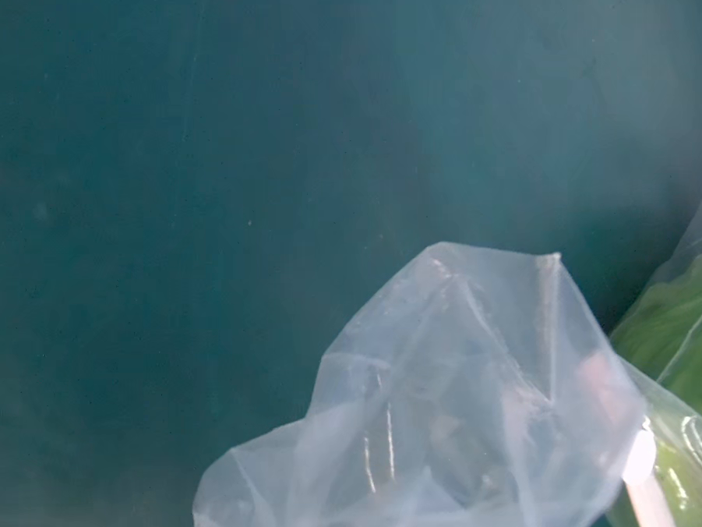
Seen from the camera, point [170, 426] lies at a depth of 13.2 centimetres.
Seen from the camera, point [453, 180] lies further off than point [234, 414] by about 4.5 centimetres.
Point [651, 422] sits 16.4 centimetres from the camera.
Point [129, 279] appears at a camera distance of 12.7 centimetres.
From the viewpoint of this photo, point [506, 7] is 20.0 centimetres away.
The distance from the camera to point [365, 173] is 16.7 centimetres.
